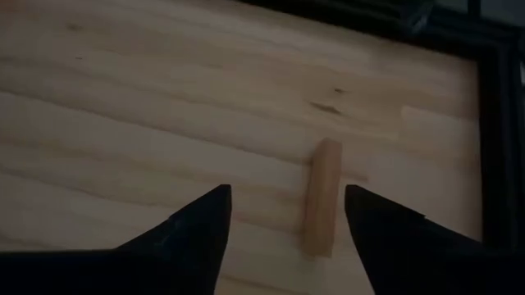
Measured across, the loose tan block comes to 2.3 centimetres.
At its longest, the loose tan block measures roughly 8.5 centimetres.
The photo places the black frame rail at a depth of 21.0 centimetres.
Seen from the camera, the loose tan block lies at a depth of 18.3 centimetres.
